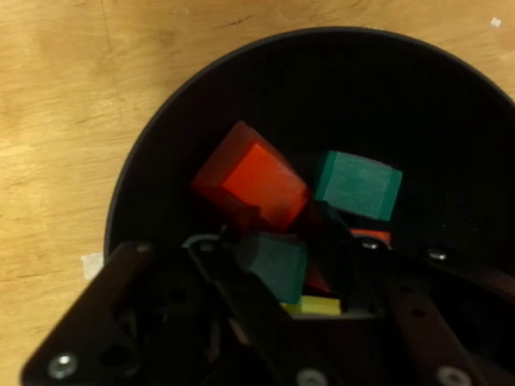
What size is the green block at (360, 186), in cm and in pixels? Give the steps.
True size ≈ 3.5 cm
Opposite edges: (321, 174), (396, 197)
Apparent size = sqrt((396 - 321)^2 + (197 - 174)^2) = 78 px
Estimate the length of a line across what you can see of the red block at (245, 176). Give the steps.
True size ≈ 4.6 cm
Opposite edges: (213, 152), (297, 215)
Apparent size = sqrt((297 - 213)^2 + (215 - 152)^2) = 105 px
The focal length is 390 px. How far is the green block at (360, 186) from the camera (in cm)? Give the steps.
Depth = focal length * true size / apparent size = 390 * 3.5 / 78 = 17.5 cm
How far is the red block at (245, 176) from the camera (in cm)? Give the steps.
Depth = focal length * true size / apparent size = 390 * 4.6 / 105 = 17.1 cm
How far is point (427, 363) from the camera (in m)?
0.072
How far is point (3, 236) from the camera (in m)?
0.215
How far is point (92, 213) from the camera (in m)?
0.213
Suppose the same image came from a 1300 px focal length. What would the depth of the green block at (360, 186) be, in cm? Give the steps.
Depth = focal length * true size / apparent size = 1300 * 3.5 / 78 = 58.3 cm
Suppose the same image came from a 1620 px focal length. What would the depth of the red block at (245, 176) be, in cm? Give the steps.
Depth = focal length * true size / apparent size = 1620 * 4.6 / 105 = 71.0 cm
